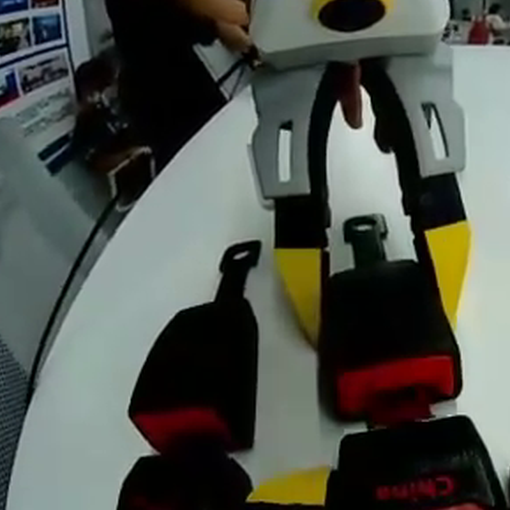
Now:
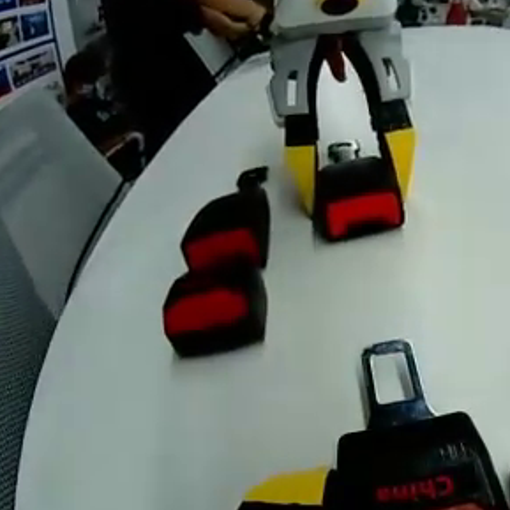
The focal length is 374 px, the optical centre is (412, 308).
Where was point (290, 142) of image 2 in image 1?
[282, 238]
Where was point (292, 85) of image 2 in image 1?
[286, 143]
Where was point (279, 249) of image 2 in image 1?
[269, 394]
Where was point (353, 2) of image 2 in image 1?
[376, 9]
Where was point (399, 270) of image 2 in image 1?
hidden
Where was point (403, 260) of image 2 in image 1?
hidden
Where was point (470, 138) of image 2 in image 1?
out of view
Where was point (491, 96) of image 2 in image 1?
out of view
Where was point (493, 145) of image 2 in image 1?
out of view
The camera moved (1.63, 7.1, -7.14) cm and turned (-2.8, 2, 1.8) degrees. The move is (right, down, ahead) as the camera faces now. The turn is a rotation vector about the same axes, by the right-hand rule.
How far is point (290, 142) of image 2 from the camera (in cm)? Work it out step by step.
In image 1: (282, 238)
Lens distortion: too large to triangulate
Depth by eye: about 22.0 cm
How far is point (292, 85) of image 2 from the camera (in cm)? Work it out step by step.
In image 1: (286, 143)
Lens distortion: too large to triangulate
Depth by eye: about 21.3 cm
